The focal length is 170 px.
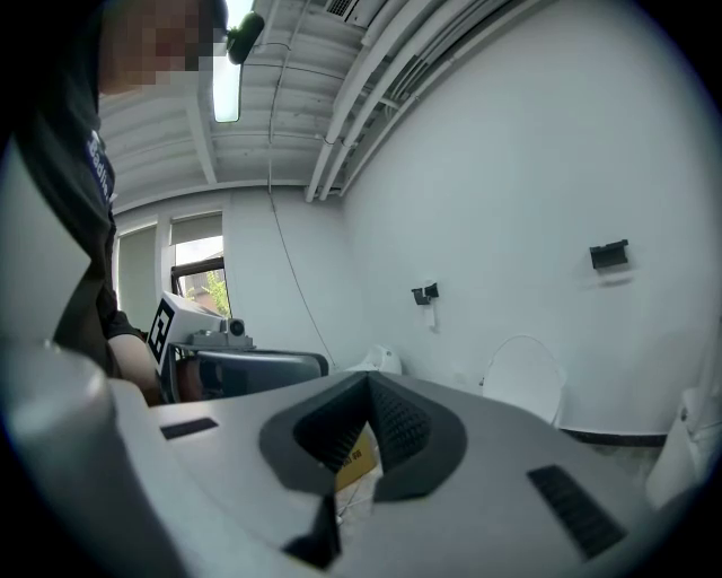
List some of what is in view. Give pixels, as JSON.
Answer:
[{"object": "raised lid", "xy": [526, 379]}]

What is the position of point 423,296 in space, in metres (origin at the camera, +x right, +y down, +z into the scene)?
(0.431, 0.078, 1.219)

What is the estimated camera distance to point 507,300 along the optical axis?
31.47 inches

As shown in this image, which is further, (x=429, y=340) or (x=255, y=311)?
(x=255, y=311)

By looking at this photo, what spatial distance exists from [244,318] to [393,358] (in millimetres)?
1567

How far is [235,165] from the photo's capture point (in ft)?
4.656

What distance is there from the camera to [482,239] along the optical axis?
2.854 feet

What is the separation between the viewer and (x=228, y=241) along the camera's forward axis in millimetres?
1576

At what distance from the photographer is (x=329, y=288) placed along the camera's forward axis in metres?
2.020

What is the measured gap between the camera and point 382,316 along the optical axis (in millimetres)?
1898

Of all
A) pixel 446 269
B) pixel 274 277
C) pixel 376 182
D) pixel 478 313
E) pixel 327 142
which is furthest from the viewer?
pixel 274 277

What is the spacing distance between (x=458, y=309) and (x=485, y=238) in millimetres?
507

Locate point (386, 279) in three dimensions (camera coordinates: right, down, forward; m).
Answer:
(0.214, -0.066, 1.724)

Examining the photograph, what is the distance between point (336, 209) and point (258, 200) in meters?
1.033

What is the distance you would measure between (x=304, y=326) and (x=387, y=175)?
70.36 inches

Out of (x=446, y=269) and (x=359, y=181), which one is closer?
(x=446, y=269)

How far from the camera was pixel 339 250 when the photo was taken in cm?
214.6

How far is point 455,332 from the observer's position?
3.738 feet
